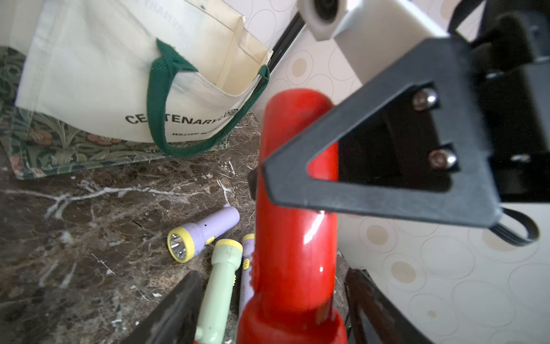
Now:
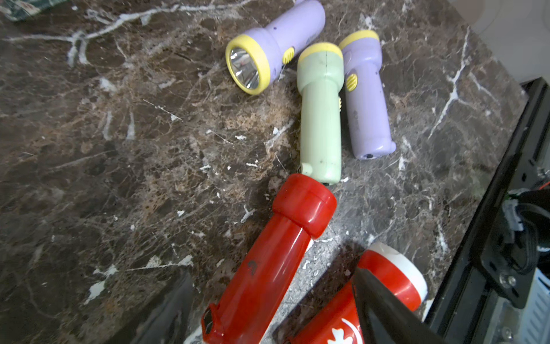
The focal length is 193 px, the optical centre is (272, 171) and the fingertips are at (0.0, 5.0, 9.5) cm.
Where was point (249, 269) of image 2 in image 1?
out of view
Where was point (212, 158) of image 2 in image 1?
[126, 312]
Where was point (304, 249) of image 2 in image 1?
out of view
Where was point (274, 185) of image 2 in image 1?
out of view
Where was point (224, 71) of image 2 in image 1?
[163, 238]
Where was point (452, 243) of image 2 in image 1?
out of view
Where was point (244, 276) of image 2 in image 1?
out of view
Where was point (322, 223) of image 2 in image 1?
out of view
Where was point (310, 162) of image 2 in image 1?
[202, 327]
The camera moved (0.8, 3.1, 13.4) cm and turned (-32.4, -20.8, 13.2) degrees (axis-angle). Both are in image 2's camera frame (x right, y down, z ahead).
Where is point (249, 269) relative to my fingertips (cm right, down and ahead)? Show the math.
In image 1: out of view, so can't triangulate
Depth ≈ 13.0 cm
Right of the camera ≈ -1.5 cm
Down from the camera ≈ 6.2 cm
Offset = (right, down, depth) − fingertips = (-1.5, 6.2, 13.0) − (0.0, 5.0, 9.5) = (-1.5, 1.2, 3.5) cm
Between the fingers? no
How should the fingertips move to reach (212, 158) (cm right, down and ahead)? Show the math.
In image 1: (126, 312)
Lens distortion: small, but non-square pixels can throw off triangulation
Depth ≈ 17.1 cm
Right of the camera = (x − centre x) × depth ÷ focal length = (212 − 272) × 17.1 ÷ 193 = -5.3 cm
Down from the camera = (y − centre y) × depth ÷ focal length = (158 − 171) × 17.1 ÷ 193 = -1.2 cm
Offset = (right, down, depth) − fingertips = (-5.3, -1.2, 17.1) − (0.0, 5.0, 9.5) = (-5.3, -6.2, 7.6) cm
Between the fingers? no
